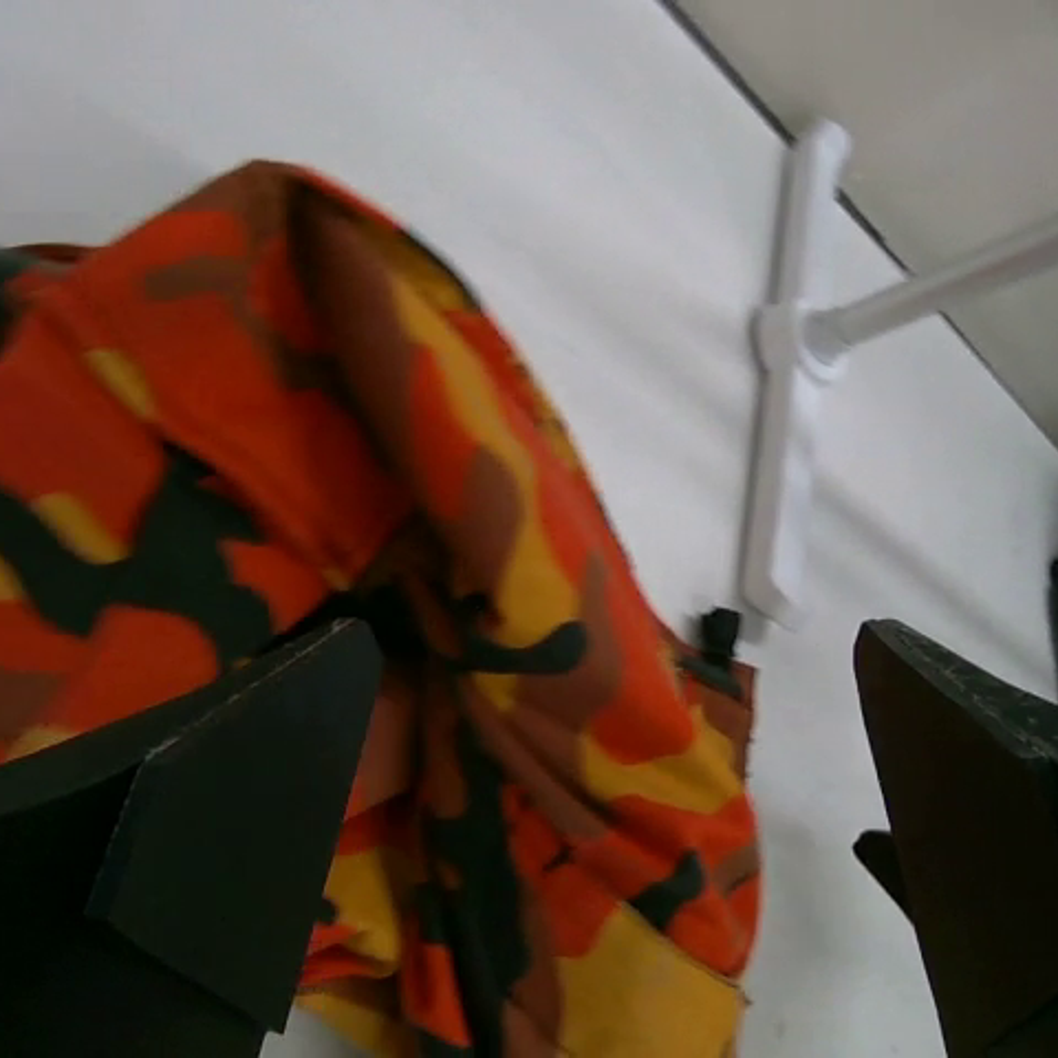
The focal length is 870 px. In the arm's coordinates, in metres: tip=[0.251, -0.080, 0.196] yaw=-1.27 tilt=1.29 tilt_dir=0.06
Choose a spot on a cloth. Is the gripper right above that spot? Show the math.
Cloth: pixel (245, 419)
Spot straight below the gripper: (260, 726)
Offset right in the image ≈ -0.039 m
Offset up in the image ≈ 0.071 m
Image right, in the arm's axes = (cos(yaw), sin(yaw)) = (cos(-1.27), sin(-1.27)) = (0.296, -0.955)
Image up, in the arm's axes = (-sin(yaw), cos(yaw)) = (0.955, 0.296)
Move = offset right × image right + offset up × image up = -0.039 × (0.296, -0.955) + 0.071 × (0.955, 0.296) = (0.056, 0.058) m
Target = tip + move = (0.251, -0.080) + (0.056, 0.058) = (0.307, -0.022) m
Length of the move = √(0.056² + 0.058²) = 0.081 m
Lined up (within 0.02 m)? 0.081 ≥ 0.02, so no
